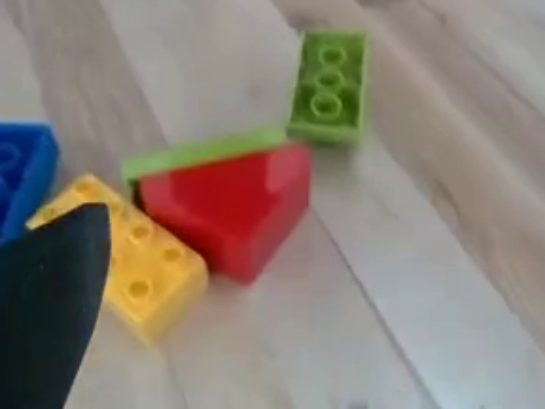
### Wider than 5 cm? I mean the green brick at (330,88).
no

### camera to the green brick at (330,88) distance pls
27.3 cm

